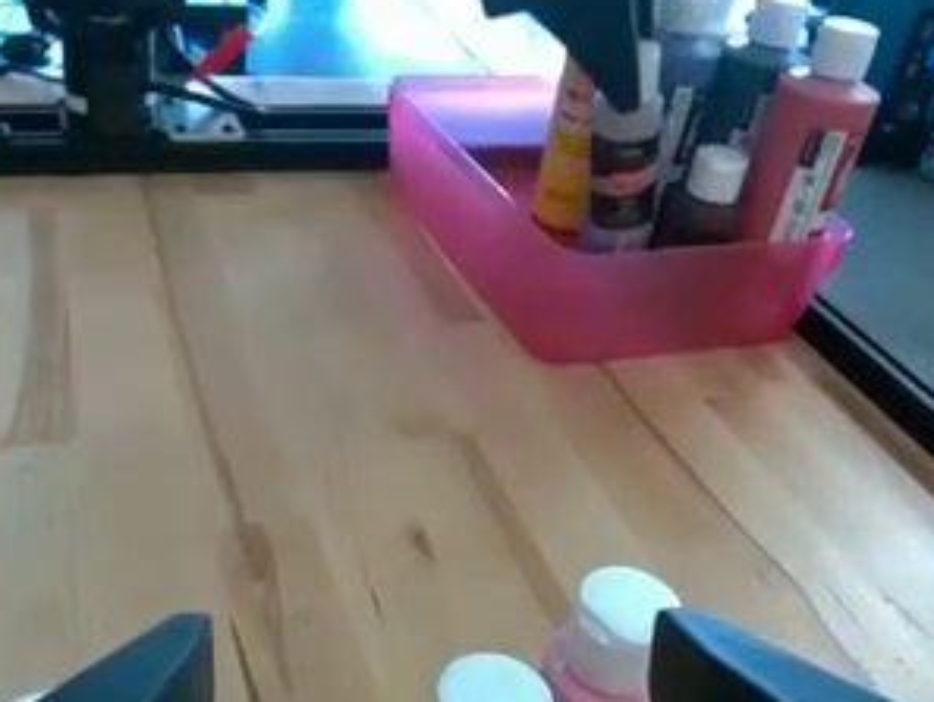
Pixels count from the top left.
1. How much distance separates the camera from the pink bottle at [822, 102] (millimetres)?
493 millimetres
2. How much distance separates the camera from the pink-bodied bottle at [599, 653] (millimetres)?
257 millimetres
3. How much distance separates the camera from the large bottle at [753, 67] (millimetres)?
528 millimetres
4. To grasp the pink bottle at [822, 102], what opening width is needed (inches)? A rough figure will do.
2 inches
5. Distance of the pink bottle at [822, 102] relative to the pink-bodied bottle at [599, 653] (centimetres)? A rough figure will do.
37 centimetres
